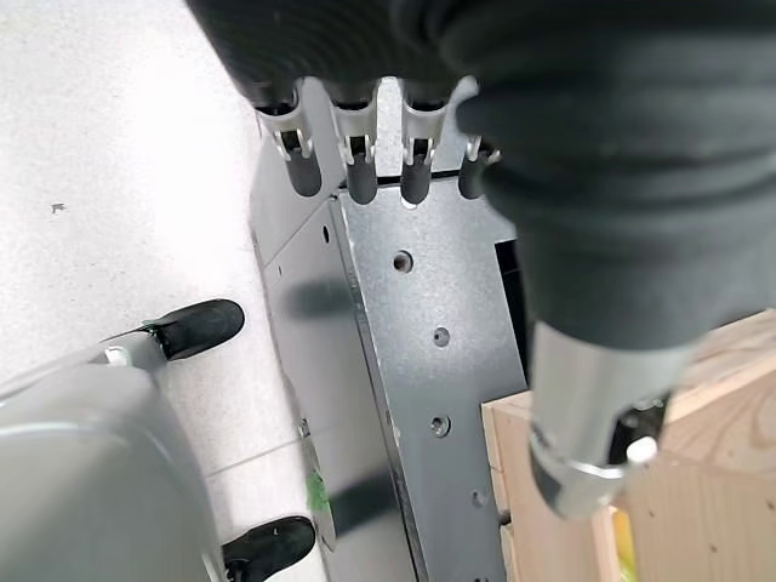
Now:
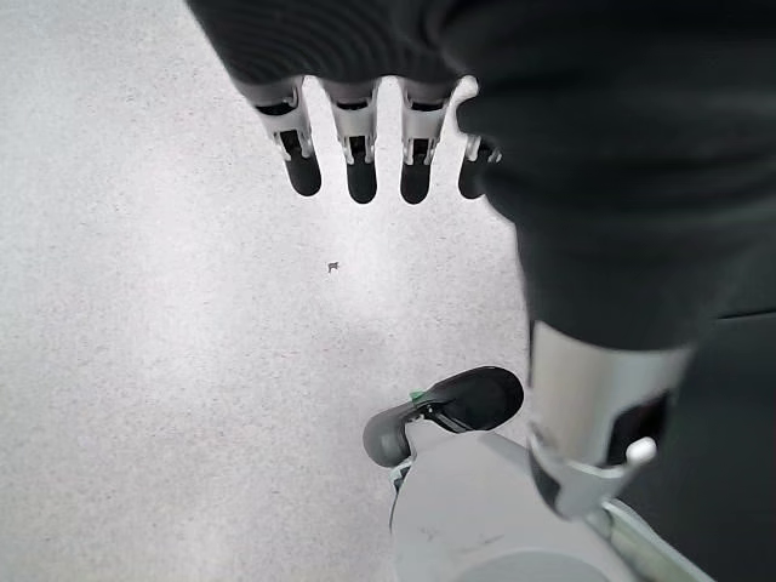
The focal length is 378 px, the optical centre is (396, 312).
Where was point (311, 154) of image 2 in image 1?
on the gripper
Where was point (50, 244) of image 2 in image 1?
out of view
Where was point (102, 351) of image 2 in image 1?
out of view
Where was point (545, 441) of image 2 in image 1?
on the gripper
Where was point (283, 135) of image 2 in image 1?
on the gripper
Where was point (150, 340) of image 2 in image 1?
out of view
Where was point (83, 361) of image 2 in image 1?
out of view
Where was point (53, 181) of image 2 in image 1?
out of view
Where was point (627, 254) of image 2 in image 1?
on the gripper
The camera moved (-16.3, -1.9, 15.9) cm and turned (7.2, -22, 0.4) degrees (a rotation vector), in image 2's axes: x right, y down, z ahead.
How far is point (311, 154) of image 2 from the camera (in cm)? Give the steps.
Same point in image 1: it moves with the camera, so can't triangulate
Depth by eye ≈ 15.8 cm
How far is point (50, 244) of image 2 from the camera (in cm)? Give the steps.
Same point in image 1: out of view, so can't triangulate
Depth by eye ≈ 47.3 cm
